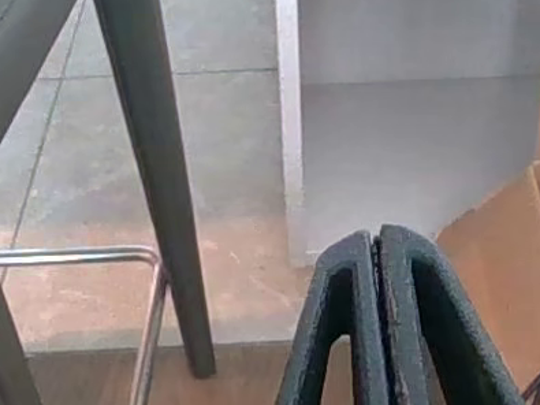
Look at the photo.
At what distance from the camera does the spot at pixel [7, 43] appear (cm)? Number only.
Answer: 39.3
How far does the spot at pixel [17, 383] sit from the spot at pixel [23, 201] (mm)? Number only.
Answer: 882
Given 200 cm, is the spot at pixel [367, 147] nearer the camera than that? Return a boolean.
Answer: True
